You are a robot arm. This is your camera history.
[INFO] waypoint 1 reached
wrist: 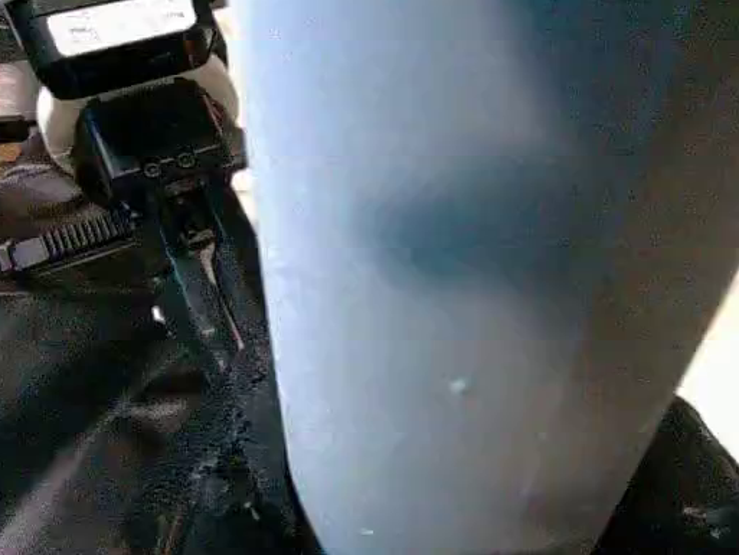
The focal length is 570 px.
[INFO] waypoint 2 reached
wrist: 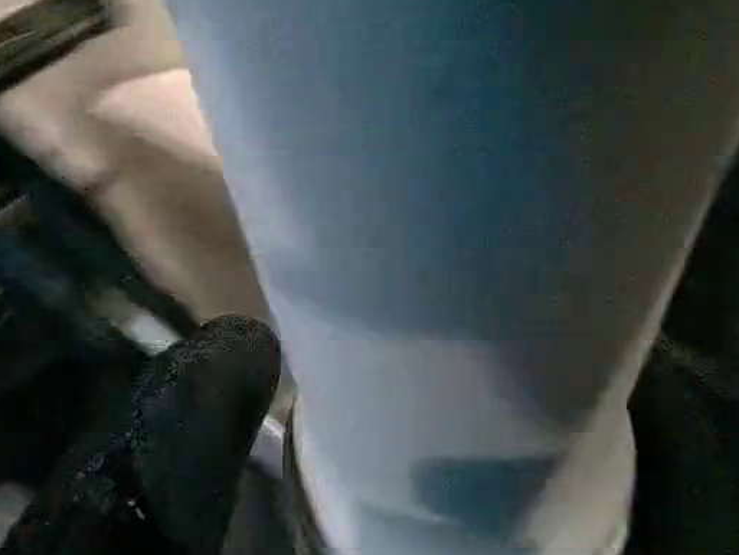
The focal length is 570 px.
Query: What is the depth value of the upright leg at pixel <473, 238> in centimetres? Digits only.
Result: 4.2
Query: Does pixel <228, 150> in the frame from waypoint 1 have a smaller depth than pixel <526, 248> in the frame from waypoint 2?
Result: Nope.
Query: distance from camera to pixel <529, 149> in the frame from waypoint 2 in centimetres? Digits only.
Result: 3.8
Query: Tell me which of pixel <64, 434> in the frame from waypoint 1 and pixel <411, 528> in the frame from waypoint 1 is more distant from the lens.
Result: pixel <64, 434> in the frame from waypoint 1
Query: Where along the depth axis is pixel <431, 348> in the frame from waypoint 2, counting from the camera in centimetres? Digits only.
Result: 5.0
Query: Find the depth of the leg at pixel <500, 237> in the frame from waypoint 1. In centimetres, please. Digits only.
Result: 4.6
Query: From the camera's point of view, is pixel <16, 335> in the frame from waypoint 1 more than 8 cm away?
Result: Yep.
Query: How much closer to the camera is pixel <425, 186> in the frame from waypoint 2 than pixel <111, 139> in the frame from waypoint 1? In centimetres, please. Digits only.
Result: 14.0
